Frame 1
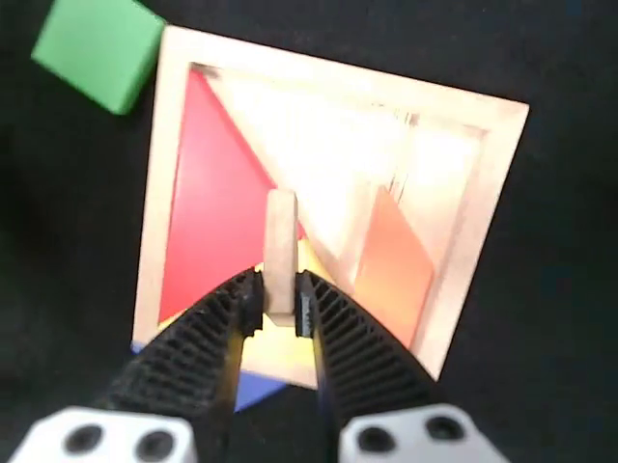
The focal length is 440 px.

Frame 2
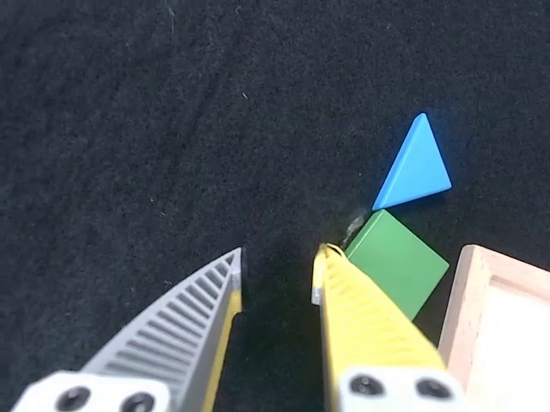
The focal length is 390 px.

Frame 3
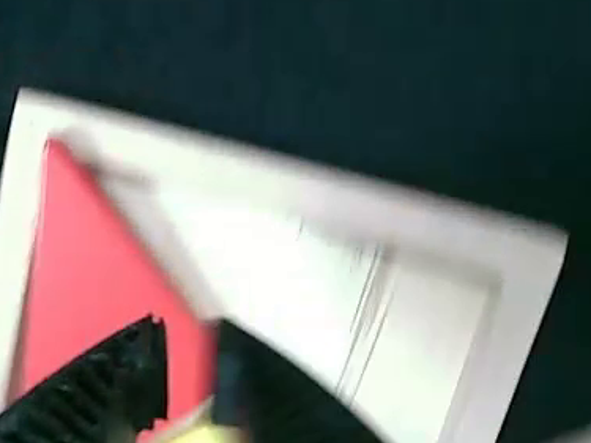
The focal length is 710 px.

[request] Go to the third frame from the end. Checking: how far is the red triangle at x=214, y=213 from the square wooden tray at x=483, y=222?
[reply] 9.7 centimeters
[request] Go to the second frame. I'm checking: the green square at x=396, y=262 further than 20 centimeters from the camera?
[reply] no
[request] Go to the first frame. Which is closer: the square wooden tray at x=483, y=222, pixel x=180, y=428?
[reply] That's pixel x=180, y=428.
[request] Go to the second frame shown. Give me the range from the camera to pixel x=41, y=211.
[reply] It's about 14.3 centimeters away.
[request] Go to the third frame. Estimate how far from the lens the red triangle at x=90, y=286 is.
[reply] 15.9 centimeters from the camera.
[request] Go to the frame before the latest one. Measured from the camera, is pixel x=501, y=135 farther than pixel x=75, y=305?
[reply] yes
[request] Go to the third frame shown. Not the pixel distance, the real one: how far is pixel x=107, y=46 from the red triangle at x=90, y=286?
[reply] Around 5.4 centimeters.
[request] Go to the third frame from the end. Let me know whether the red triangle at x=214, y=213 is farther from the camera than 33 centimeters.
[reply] no
